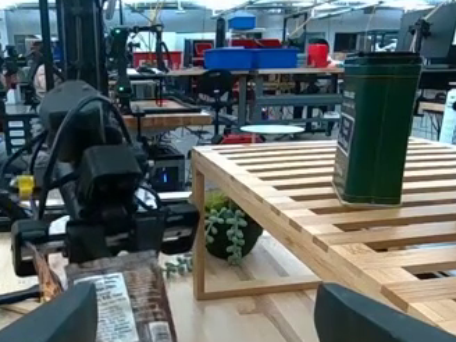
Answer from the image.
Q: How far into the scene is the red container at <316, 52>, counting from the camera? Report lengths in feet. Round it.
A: approx. 12 ft
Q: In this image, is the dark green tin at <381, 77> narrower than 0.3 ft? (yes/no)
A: yes
